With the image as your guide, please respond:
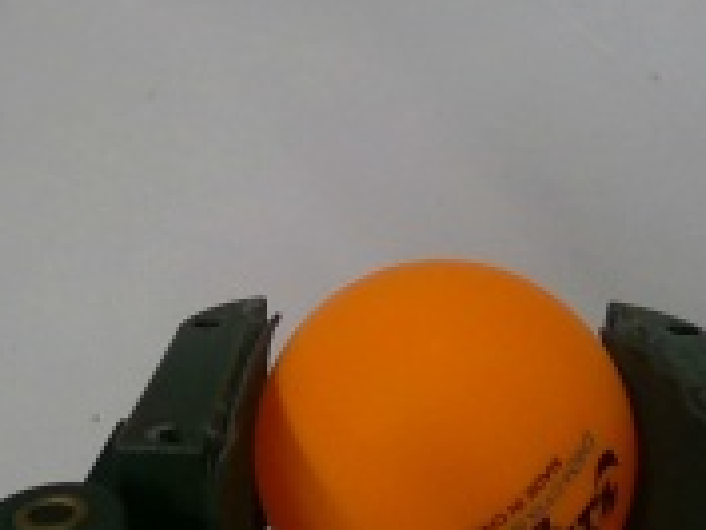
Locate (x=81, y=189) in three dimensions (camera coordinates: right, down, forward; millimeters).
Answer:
(-55, -15, 175)

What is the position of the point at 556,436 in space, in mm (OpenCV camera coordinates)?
(16, 13, 68)

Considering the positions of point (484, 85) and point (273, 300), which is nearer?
point (273, 300)

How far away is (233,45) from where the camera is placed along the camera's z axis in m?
0.190

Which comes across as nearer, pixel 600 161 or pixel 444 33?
pixel 600 161

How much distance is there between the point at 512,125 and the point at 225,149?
57 millimetres

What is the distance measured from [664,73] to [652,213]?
0.034 m

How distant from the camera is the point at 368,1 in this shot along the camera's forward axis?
192 millimetres

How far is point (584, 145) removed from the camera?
16.7cm

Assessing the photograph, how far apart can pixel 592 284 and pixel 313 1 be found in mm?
91

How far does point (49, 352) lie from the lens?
0.512 feet

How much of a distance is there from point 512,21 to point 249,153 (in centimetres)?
6.3

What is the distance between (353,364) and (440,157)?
10.3 centimetres

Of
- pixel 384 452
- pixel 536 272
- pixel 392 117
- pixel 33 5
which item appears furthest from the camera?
pixel 33 5

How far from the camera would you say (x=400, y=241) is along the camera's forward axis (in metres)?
0.160

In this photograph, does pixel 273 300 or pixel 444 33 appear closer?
pixel 273 300

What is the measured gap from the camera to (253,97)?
182mm

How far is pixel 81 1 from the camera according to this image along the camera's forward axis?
20.3 cm

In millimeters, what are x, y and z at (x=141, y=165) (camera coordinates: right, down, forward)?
(-43, -20, 176)

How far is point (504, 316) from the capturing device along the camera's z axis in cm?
7.1

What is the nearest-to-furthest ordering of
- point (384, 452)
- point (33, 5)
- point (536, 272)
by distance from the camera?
point (384, 452), point (536, 272), point (33, 5)

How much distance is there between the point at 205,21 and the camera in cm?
19.5
